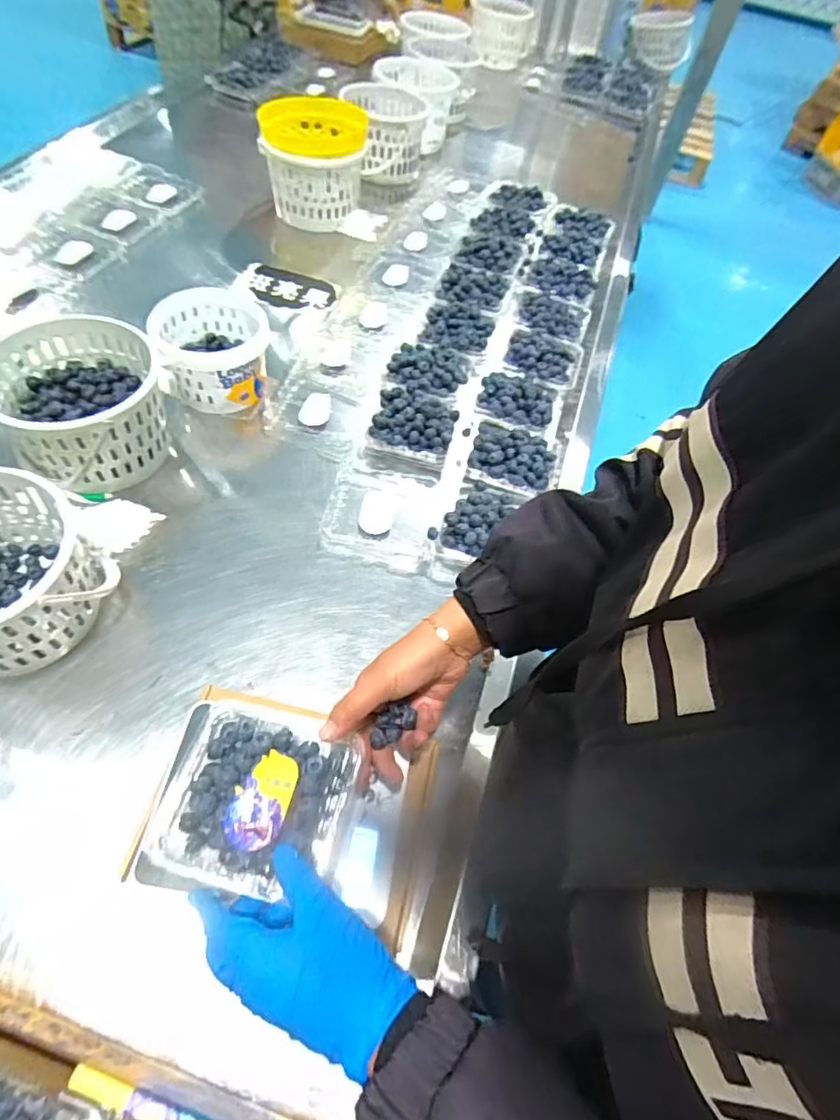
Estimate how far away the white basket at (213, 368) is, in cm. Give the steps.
Edges: (209, 286), (209, 415)
Physical span ≈ 16.8 cm
Span in the image = 415 − 286 = 129 px
Focal length ≈ 550 px
Depth = focal length × physical span ÷ span in the image = 550 × 16.8 ÷ 129 = 71.6 cm
